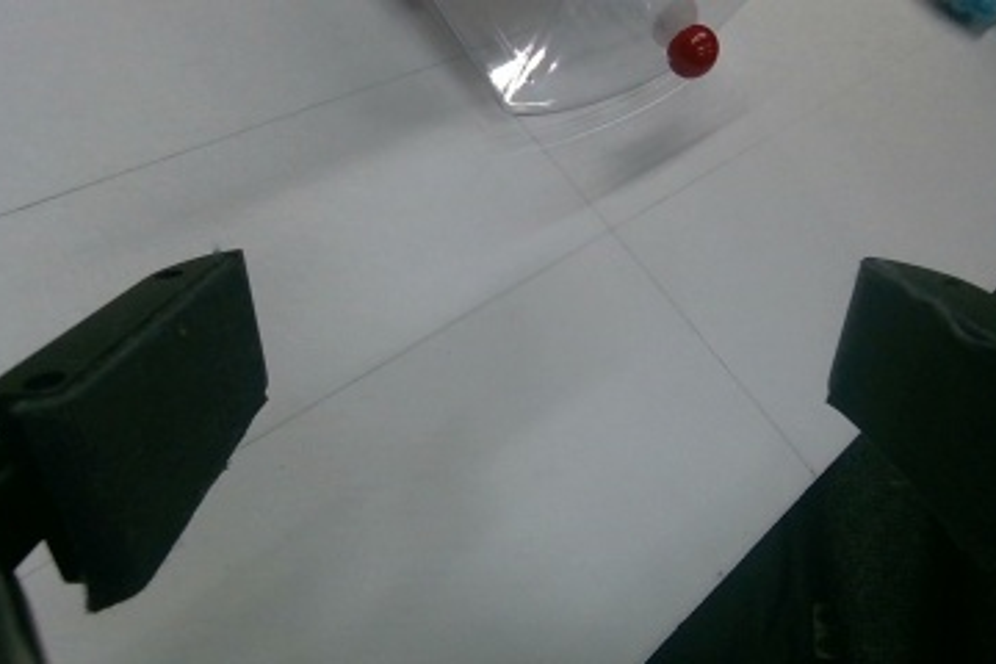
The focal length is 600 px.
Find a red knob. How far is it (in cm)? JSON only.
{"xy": [695, 42], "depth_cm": 20.2}
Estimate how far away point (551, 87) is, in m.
0.237
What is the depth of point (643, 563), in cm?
16.8
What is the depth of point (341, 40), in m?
0.221
